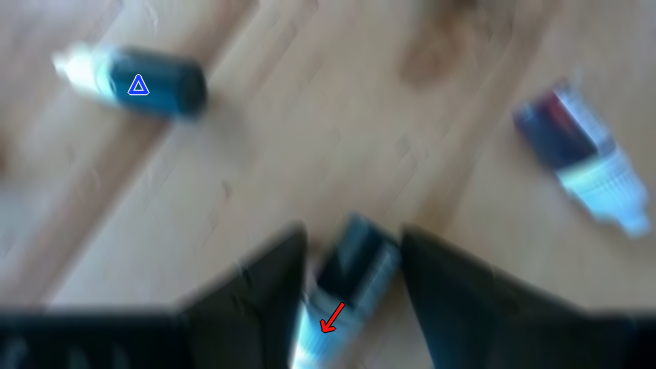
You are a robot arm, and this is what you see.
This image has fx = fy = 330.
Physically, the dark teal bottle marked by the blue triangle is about 5 centimetres in length.
